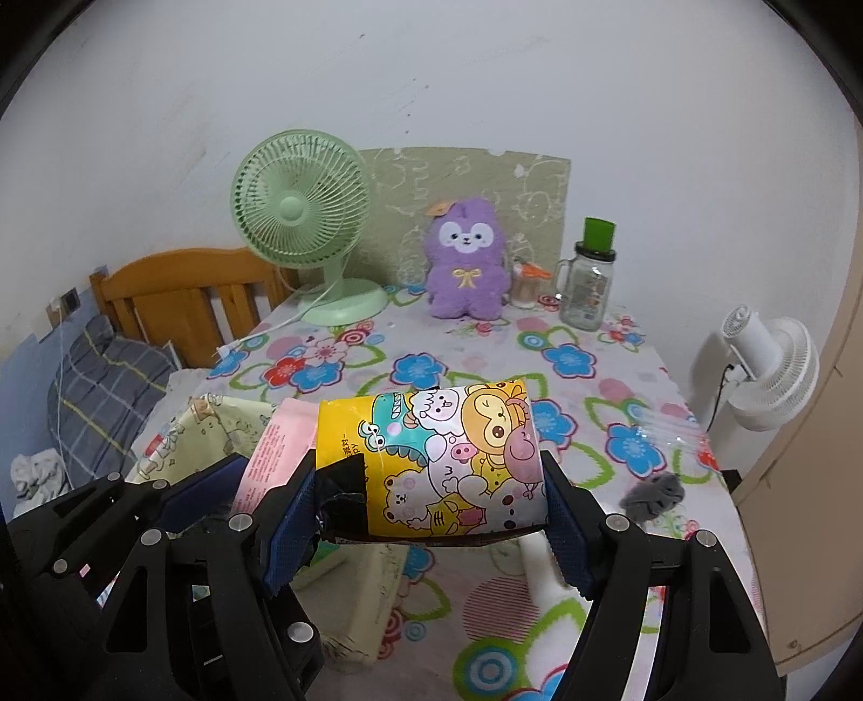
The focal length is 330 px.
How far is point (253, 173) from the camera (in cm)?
35.8
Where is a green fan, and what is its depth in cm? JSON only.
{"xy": [301, 188], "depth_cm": 37.0}
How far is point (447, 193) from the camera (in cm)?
55.7
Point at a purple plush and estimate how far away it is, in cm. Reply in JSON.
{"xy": [468, 281], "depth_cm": 51.5}
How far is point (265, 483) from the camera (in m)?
0.134
